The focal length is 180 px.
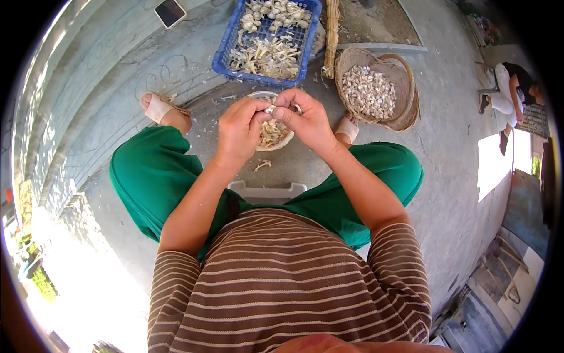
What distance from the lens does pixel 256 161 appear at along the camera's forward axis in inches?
31.43

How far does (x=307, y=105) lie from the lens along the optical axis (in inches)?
9.99

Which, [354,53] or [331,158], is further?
[354,53]

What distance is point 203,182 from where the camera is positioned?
27.8 centimetres

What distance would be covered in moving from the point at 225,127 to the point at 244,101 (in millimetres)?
49

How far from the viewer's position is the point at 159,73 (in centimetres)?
51.7

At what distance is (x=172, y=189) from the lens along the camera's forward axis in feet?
0.972

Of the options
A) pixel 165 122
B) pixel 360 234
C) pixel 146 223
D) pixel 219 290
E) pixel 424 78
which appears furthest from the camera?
pixel 424 78

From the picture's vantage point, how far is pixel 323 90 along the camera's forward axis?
72.8 centimetres

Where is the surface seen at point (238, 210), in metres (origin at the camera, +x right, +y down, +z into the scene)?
(-0.095, 0.062, 0.425)

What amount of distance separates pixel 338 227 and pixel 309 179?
445 mm

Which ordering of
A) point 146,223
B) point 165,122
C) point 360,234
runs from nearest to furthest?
point 146,223, point 360,234, point 165,122

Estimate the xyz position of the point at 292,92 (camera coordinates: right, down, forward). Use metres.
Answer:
(0.021, -0.139, 0.250)

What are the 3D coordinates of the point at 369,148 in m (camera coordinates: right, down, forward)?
(0.228, -0.090, 0.407)

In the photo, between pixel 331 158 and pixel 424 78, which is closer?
pixel 331 158

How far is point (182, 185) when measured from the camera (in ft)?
1.055

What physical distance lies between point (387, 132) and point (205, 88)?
0.870 m

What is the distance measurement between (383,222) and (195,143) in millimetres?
795

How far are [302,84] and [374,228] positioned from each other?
0.658 meters

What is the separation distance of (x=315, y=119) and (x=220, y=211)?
0.310 m

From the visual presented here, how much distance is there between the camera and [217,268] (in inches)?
8.52

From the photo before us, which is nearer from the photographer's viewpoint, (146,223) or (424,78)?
(146,223)

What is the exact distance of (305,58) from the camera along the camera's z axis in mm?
441
